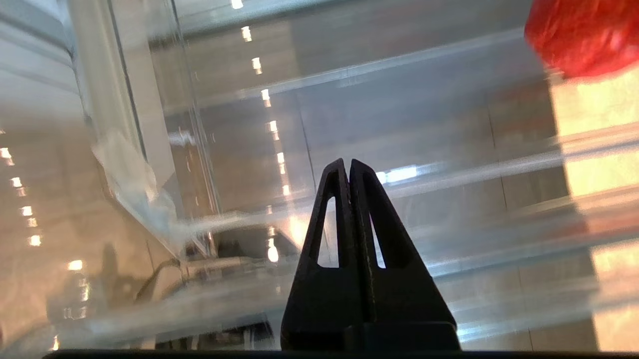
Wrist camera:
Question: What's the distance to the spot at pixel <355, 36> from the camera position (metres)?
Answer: In camera coordinates, the spot at pixel <355, 36> has a depth of 0.300 m.

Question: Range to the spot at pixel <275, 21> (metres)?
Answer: The spot at pixel <275, 21> sits 0.304 m from the camera.

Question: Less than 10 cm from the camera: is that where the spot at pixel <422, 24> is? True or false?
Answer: False.

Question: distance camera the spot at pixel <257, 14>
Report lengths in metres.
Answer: The spot at pixel <257, 14> lies at roughly 0.295 m from the camera.

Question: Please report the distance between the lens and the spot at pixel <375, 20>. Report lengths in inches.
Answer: The distance from the camera to the spot at pixel <375, 20> is 11.6 in.

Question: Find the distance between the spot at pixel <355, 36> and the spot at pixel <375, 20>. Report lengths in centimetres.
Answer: Going straight from the spot at pixel <355, 36> to the spot at pixel <375, 20> covers 2.3 cm.

